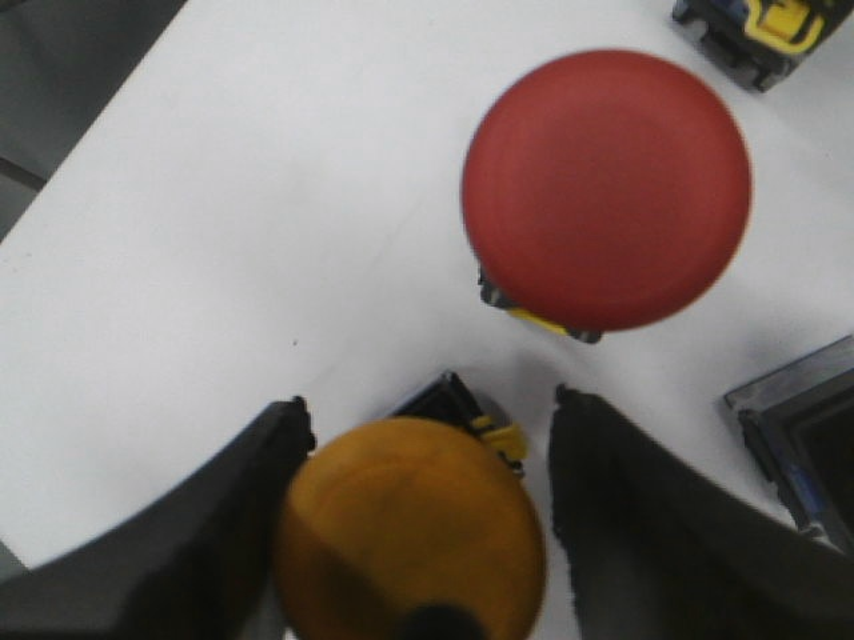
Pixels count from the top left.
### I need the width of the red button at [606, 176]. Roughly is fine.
Maybe 4 cm.

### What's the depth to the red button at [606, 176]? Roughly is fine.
9 cm or so.

